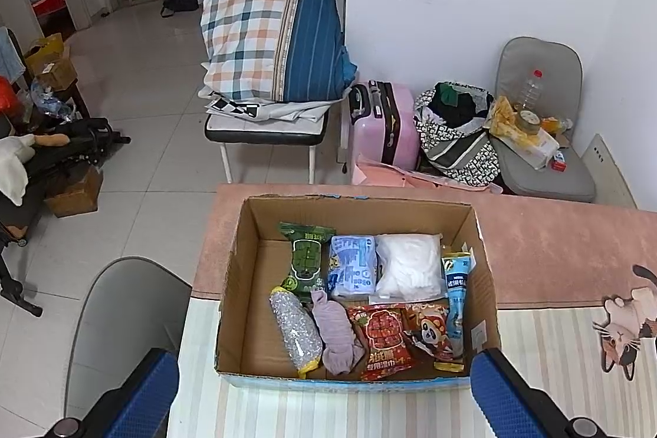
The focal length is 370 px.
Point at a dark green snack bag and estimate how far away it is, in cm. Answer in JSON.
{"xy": [305, 276], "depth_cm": 52.1}
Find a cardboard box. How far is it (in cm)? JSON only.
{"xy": [72, 194], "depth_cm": 150.3}
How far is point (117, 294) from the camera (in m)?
0.454
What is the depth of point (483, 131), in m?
1.238
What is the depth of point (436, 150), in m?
1.209
